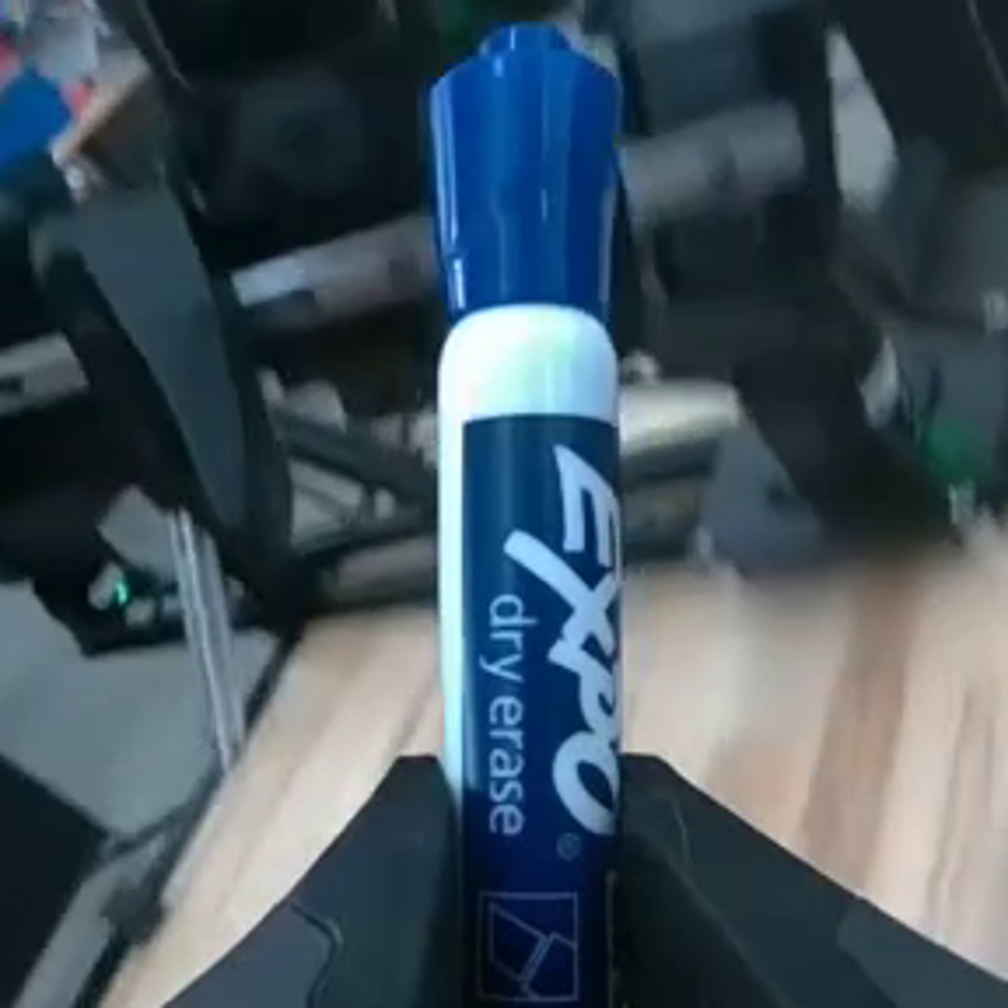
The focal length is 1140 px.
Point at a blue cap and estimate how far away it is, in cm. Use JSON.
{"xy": [526, 183], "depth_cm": 9.8}
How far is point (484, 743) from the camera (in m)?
0.093
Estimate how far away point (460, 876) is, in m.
0.092
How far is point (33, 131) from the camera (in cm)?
344.5
